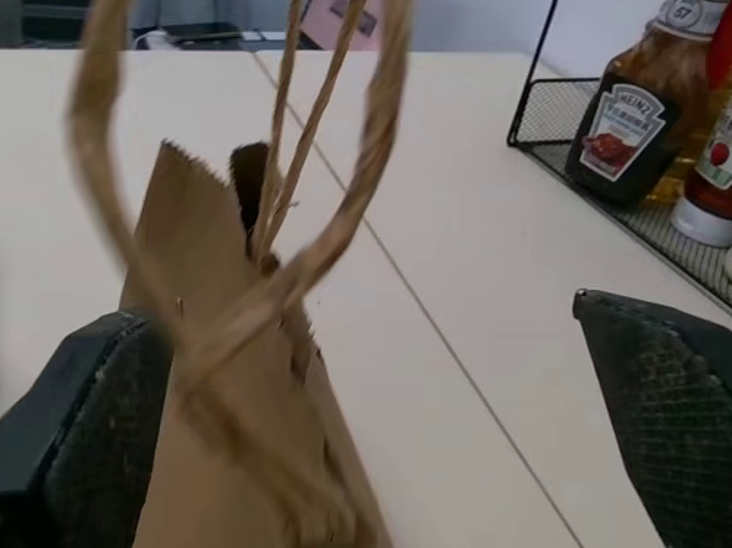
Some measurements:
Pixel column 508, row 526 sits 247 millimetres from the camera.
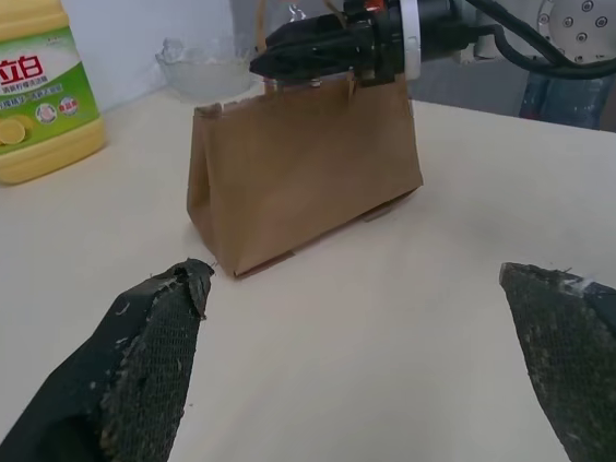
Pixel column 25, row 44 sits 449 millimetres from the camera.
